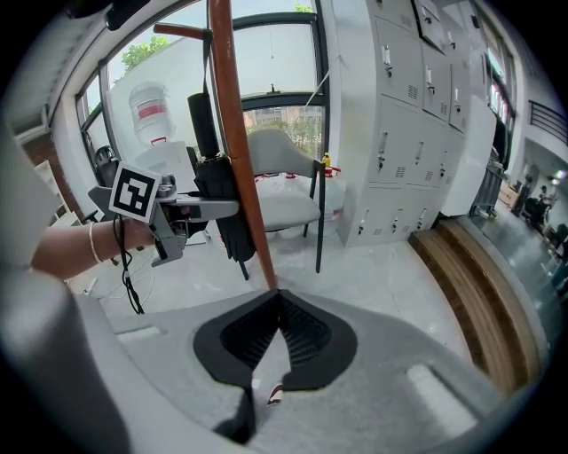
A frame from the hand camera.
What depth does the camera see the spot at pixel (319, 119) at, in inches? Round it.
40 in

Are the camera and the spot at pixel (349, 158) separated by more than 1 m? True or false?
false

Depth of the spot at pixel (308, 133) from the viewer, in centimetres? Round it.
112 cm

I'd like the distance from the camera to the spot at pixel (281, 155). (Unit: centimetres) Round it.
73 cm

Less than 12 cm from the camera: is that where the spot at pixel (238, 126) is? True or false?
false

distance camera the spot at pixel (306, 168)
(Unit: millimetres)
682 mm

